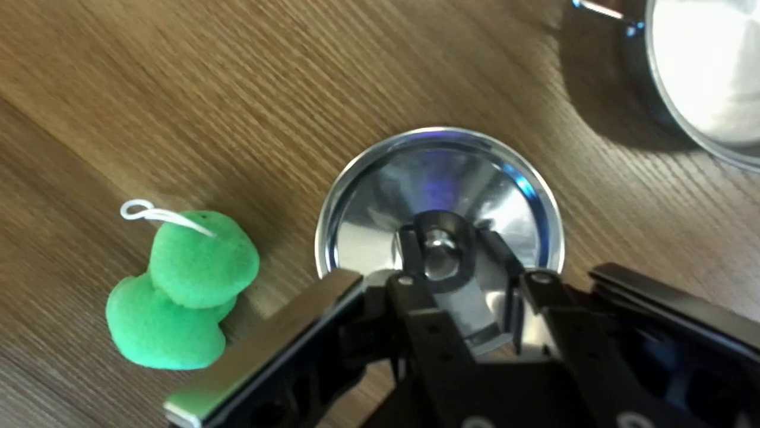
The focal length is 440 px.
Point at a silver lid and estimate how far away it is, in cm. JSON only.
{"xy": [436, 168], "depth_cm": 16.4}
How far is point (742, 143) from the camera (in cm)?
15.9
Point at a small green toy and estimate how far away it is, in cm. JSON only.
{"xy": [170, 304], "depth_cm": 16.3}
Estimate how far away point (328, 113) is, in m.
0.170
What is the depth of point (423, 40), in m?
0.162
